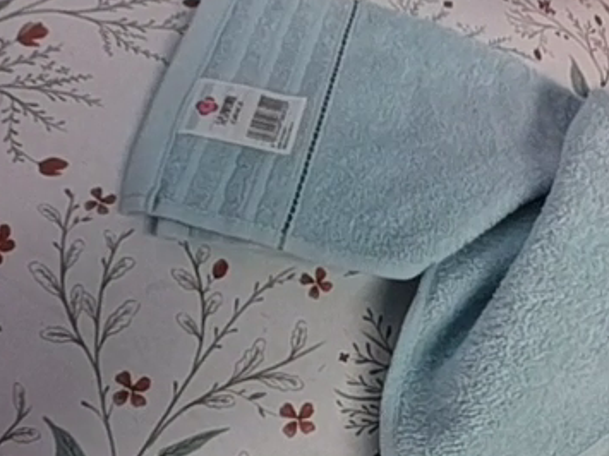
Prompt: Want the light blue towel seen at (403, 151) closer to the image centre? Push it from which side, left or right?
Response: right

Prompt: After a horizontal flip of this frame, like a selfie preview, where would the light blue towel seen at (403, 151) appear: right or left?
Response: left

